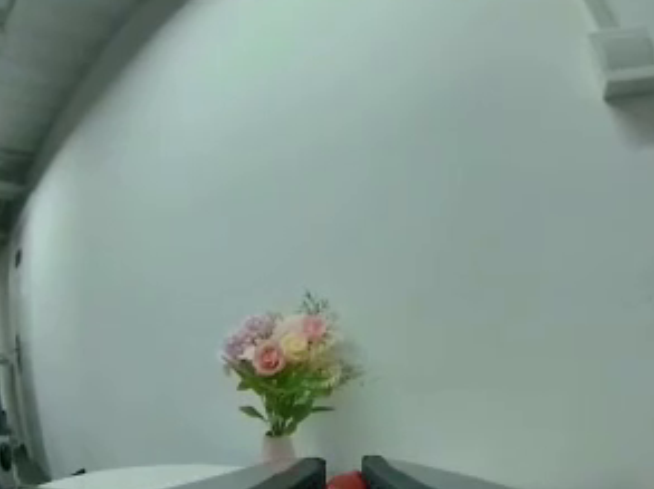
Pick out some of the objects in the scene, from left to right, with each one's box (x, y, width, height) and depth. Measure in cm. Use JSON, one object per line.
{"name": "pink flower bouquet", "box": [221, 293, 138, 145], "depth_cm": 41.4}
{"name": "pink vase", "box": [261, 435, 36, 29], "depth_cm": 47.6}

